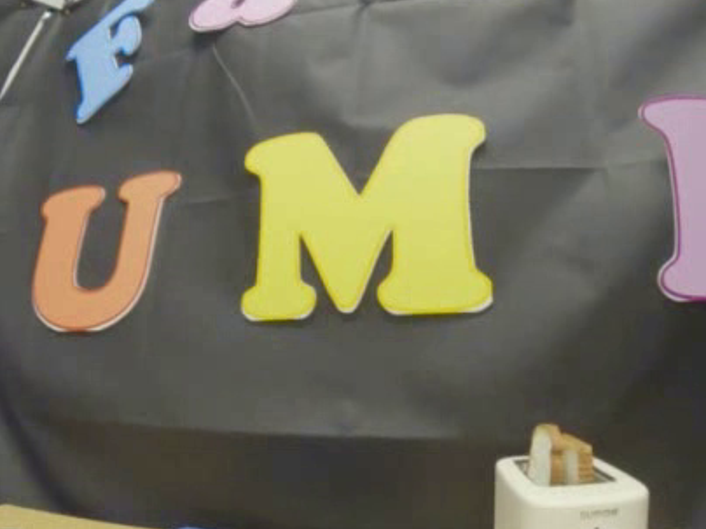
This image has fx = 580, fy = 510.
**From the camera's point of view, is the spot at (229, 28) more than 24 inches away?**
Yes

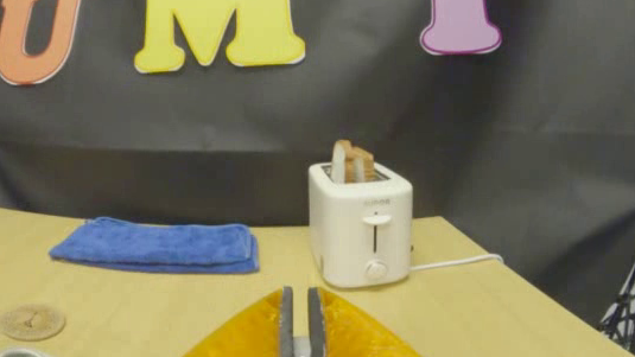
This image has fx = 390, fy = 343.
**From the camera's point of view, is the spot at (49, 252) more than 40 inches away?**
No

